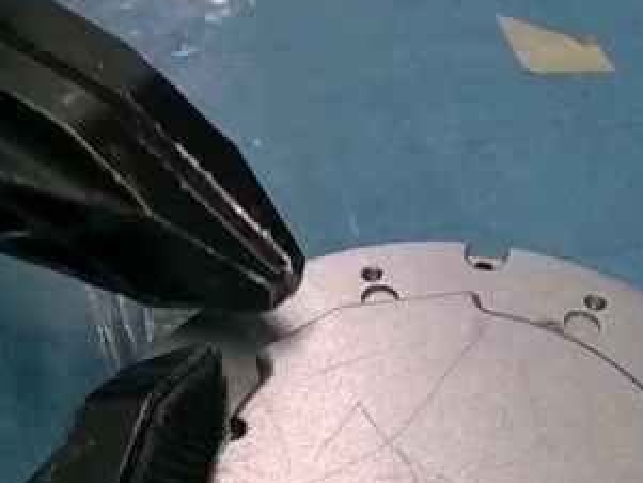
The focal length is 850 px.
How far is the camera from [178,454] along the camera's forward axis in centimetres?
8.2

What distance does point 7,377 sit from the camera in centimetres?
15.2

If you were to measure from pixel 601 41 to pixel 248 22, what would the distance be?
0.317 ft

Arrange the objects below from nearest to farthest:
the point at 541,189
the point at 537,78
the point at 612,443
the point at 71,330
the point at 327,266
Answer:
the point at 612,443 < the point at 327,266 < the point at 71,330 < the point at 541,189 < the point at 537,78

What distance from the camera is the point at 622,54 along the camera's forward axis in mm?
228

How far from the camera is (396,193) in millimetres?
188

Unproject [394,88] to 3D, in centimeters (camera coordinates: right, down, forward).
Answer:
(1.8, -3.8, 21.4)

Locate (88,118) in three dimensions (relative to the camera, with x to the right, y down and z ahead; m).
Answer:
(-0.027, -0.014, 0.099)

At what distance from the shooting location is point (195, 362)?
94 mm

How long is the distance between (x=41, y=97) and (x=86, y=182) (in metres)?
0.011

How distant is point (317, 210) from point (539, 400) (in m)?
0.098

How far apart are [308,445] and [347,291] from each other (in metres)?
0.027

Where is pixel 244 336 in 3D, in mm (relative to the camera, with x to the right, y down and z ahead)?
(-9, 12, 103)

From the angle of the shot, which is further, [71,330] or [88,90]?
[71,330]

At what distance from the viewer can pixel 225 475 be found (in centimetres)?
8.7

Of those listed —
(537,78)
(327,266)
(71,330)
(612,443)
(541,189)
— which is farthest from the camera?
(537,78)

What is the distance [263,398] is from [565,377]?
1.35 inches

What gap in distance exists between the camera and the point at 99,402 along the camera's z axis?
0.272 ft

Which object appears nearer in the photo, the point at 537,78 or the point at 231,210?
the point at 231,210

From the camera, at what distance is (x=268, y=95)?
0.693ft

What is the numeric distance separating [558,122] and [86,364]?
0.124m

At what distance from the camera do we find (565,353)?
97mm
